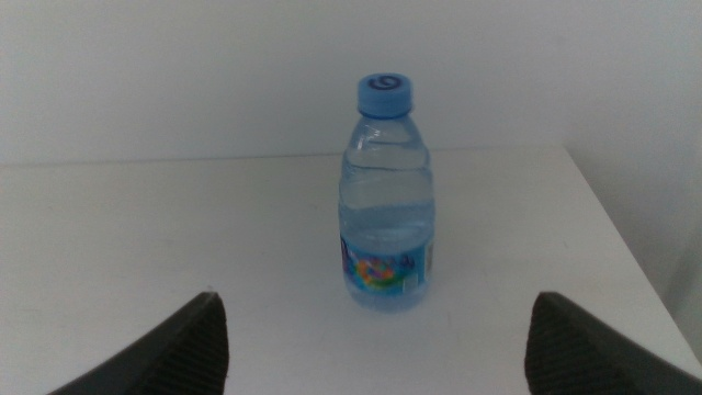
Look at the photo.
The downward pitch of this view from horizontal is 34 degrees.
